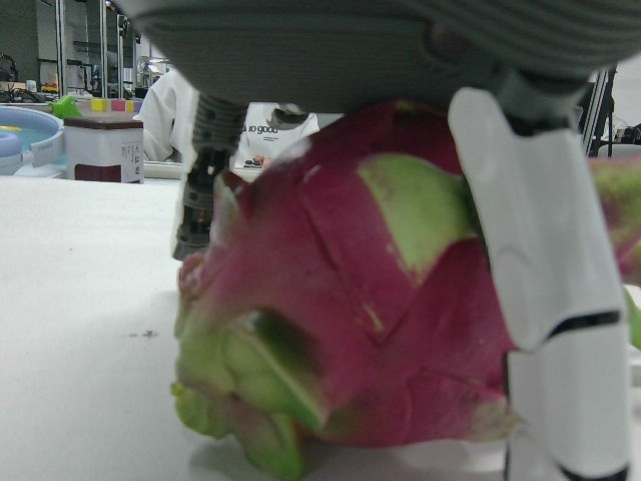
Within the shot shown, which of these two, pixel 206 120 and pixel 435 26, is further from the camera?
pixel 206 120

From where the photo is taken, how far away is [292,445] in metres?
0.112

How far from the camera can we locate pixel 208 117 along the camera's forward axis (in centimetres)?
18.0

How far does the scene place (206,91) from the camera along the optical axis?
9.5 centimetres

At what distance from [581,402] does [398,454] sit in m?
0.088

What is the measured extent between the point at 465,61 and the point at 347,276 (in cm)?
4.3

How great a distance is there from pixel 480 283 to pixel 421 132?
0.032m

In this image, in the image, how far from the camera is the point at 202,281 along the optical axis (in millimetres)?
108

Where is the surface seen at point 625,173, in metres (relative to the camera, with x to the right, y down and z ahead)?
(0.066, -0.014, 0.100)

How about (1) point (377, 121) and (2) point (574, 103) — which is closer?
(2) point (574, 103)

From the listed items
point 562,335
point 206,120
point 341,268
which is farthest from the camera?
point 206,120

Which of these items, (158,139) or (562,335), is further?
(158,139)

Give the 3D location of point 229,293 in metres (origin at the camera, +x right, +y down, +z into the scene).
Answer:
(-0.020, 0.012, 0.101)

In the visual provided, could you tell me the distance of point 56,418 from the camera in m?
0.144

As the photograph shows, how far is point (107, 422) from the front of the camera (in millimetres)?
145

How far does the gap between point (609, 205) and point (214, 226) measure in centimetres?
8.7

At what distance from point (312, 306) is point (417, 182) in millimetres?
32

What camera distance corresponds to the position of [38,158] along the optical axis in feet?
1.707

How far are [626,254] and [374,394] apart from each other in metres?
0.064

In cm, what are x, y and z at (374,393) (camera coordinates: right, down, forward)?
(1.1, 3.3, 9.8)

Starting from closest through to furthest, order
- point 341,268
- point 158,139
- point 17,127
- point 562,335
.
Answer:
point 562,335, point 341,268, point 17,127, point 158,139

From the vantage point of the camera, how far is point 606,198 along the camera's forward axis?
3.88 inches

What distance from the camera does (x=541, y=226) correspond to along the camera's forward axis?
0.068 meters
